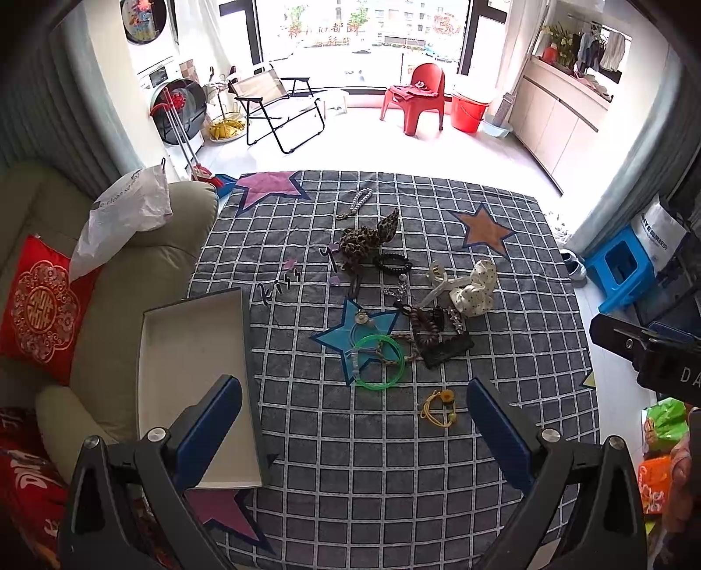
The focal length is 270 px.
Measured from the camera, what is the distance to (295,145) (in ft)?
5.163

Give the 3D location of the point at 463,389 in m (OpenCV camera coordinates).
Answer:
(0.155, 0.127, 0.346)

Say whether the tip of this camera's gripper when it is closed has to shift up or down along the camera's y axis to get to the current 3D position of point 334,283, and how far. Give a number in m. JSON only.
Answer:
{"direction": "up", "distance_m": 0.060}

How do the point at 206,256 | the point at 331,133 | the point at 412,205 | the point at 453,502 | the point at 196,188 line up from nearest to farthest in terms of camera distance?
1. the point at 453,502
2. the point at 206,256
3. the point at 412,205
4. the point at 196,188
5. the point at 331,133

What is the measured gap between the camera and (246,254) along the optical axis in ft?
1.507

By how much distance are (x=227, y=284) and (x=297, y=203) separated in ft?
0.725

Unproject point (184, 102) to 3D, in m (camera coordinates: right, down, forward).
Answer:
(-1.103, -1.287, 1.150)

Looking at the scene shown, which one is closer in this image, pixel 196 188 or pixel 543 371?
pixel 543 371

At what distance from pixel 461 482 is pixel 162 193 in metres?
0.874

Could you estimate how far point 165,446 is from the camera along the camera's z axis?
0.060 meters

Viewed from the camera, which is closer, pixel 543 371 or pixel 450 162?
pixel 543 371

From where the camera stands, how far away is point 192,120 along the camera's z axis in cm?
136.6

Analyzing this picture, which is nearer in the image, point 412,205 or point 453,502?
point 453,502

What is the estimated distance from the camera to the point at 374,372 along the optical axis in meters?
0.362

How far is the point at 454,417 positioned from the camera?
0.321 metres

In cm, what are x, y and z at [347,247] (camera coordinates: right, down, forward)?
(-0.9, -8.3, 41.9)

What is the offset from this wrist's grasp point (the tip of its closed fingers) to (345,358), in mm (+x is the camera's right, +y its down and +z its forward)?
(-11, 46, 241)

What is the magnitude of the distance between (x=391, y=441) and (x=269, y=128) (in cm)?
220.0

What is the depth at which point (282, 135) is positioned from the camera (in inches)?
65.09

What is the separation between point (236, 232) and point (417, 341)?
0.391m

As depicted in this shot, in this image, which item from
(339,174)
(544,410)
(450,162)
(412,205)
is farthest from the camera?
(450,162)

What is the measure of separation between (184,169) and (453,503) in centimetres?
191.5

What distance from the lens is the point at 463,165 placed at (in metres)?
1.509

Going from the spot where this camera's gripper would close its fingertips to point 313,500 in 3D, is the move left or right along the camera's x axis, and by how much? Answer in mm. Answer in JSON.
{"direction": "left", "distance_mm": 51}

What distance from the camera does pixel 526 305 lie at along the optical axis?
40.8 centimetres

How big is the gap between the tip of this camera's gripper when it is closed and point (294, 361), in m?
0.256

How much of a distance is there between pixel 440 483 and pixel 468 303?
25.5 cm
